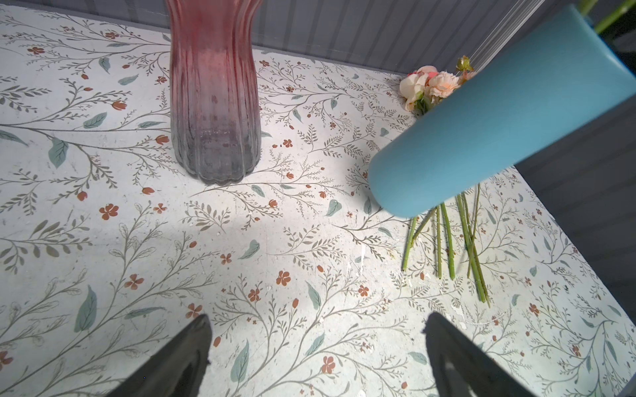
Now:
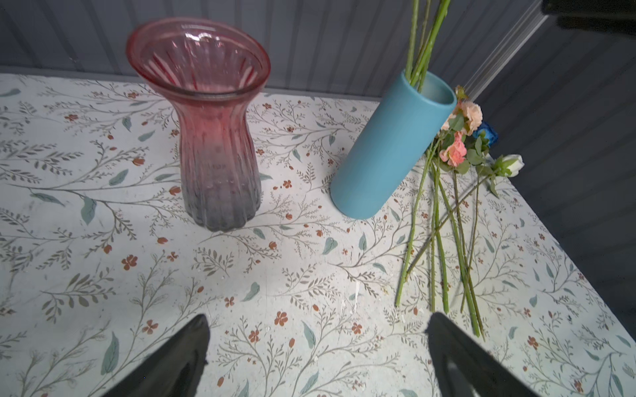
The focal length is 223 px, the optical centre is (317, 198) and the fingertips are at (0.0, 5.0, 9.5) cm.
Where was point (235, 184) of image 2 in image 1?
[235, 126]
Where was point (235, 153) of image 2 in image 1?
[238, 85]
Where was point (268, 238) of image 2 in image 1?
[267, 196]
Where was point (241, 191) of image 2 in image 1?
[242, 136]
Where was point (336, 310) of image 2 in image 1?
[341, 272]
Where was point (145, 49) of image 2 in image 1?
out of view
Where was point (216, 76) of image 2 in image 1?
out of view
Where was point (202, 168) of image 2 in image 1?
[198, 102]
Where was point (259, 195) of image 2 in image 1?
[258, 150]
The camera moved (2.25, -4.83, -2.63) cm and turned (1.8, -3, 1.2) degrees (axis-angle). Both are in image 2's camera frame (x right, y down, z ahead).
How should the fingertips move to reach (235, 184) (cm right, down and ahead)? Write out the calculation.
In image 1: (235, 126)
Lens distortion: small
Corrected for the turn = (235, 126) rotated by (-1.8, 3, -1.2) degrees = (247, 136)
Shift in y = 136 - 184 = -48 px
Pixels from centre = 136 - 198 = -62 px
Depth = (focal length * move down - pixels from centre * move ahead) / shift = (223 * (-4.83) - (-62) * (-2.63)) / (-48) = (-1077.09 - 163.06) / (-48) = -1240.15 / (-48) = 25.8 cm
Right of the camera = (x - centre x) * depth / focal length = (235 - 317) * 25.8 / 223 = -9.5 cm
Down from the camera = (y - centre y) * depth / focal length = (184 - 198) * 25.8 / 223 = -1.6 cm
Offset = (right, down, depth) - fingertips = (-9.5, -1.6, 25.8) - (0.0, 5.0, 9.5) = (-9.5, -6.6, 16.3) cm
If I closed now, would that point be between the fingertips? no
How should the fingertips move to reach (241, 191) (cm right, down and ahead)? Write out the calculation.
In image 1: (242, 136)
Lens distortion: small
Corrected for the turn = (242, 136) rotated by (-1.8, 3, -1.2) degrees = (254, 146)
Shift in y = 146 - 191 = -45 px
Pixels from centre = 146 - 198 = -52 px
Depth = (focal length * move down - pixels from centre * move ahead) / shift = (223 * (-4.83) - (-52) * (-2.63)) / (-45) = (-1077.09 - 136.76) / (-45) = -1213.85 / (-45) = 27.0 cm
Right of the camera ~ -9.3 cm
Down from the camera ~ -0.7 cm
Offset = (right, down, depth) - fingertips = (-9.3, -0.7, 27.0) - (0.0, 5.0, 9.5) = (-9.3, -5.7, 17.5) cm
If I closed now, would that point be between the fingertips? no
